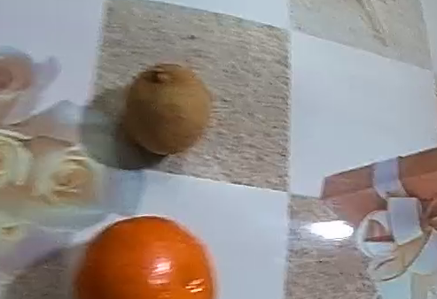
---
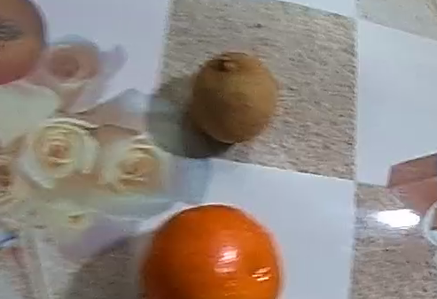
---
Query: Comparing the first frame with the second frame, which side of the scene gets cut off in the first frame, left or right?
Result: left
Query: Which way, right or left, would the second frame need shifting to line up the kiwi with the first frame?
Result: left
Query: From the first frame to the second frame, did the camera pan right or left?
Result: left
